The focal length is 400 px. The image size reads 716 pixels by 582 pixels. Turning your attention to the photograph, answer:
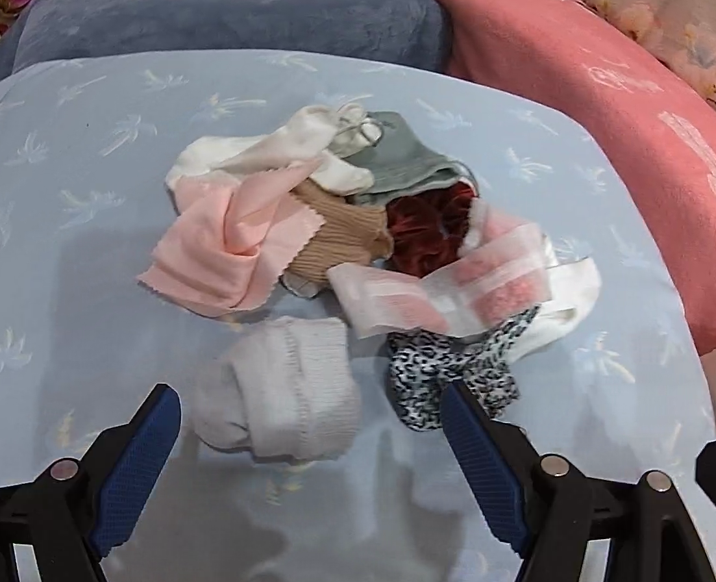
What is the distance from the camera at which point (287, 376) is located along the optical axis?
0.13 m

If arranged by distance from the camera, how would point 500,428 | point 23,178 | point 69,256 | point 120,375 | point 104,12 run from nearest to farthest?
point 500,428
point 120,375
point 69,256
point 23,178
point 104,12

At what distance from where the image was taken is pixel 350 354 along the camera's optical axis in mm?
193

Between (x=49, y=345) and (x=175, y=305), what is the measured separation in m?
0.07

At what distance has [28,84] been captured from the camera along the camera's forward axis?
271mm

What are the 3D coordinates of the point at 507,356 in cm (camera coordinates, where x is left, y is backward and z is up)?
(-7.9, -19.7, -3.4)

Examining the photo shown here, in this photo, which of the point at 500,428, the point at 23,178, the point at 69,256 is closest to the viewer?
the point at 500,428

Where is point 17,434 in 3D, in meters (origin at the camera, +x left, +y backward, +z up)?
(0.161, -0.131, -0.072)

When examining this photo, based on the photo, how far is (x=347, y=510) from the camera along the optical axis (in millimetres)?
155

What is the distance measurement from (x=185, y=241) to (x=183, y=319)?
0.04 metres

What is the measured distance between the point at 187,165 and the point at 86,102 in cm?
17.7

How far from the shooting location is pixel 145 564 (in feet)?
0.40

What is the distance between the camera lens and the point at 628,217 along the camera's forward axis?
0.32 metres

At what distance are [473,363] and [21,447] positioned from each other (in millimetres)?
222

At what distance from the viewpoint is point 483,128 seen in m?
0.33

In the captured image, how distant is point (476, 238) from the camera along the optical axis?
19.7 cm

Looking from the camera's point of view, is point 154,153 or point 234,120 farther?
point 234,120

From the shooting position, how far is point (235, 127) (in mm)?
266

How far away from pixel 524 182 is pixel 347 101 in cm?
15.9

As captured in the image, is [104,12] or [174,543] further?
[104,12]

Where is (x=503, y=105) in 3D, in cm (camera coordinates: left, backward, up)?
(-15.7, -36.6, 19.0)

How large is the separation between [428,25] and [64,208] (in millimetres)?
649

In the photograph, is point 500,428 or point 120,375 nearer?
point 500,428
